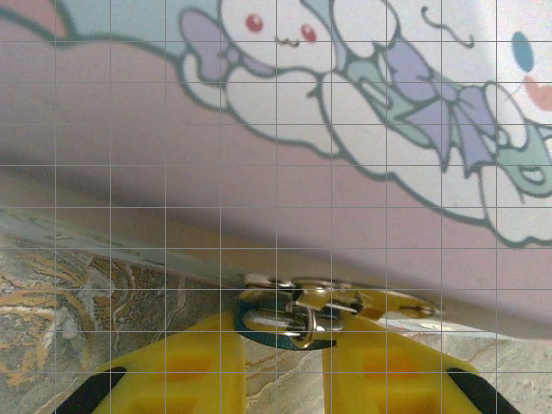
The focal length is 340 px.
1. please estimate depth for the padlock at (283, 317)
Roughly 6.8 centimetres
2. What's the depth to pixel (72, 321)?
Roughly 8.4 centimetres
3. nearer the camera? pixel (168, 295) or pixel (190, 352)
Pixel (190, 352)
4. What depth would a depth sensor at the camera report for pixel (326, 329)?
Roughly 7.0 centimetres
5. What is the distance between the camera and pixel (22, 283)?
Roughly 8.2 centimetres
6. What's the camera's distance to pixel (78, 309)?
Roughly 8.6 centimetres
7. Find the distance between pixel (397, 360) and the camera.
Roughly 7.0 centimetres
